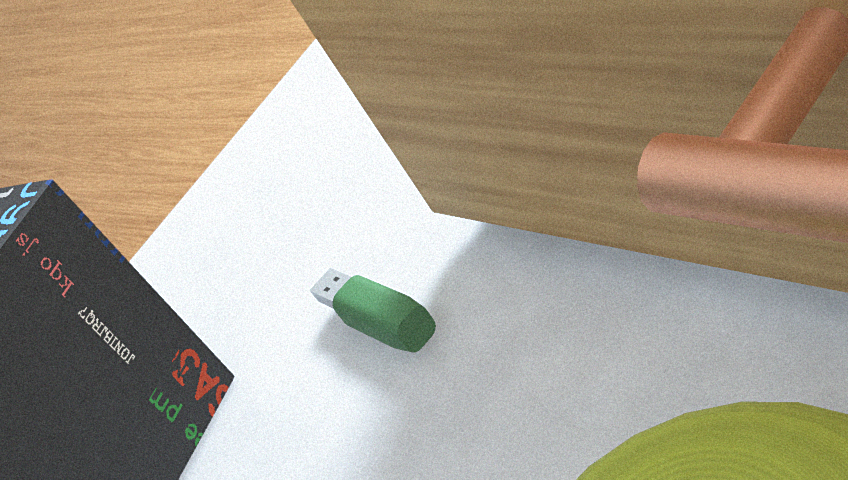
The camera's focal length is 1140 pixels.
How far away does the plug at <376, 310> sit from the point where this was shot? Around 10.3 inches.
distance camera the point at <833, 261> 7.8 inches, roughly.
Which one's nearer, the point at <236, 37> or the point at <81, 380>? The point at <81, 380> is closer.
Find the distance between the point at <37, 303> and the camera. Its depth is about 9.6 inches.
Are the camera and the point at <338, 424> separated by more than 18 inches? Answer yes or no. No.
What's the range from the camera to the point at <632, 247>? 9.2 inches from the camera.
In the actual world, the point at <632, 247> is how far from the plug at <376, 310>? I get 2.5 inches.
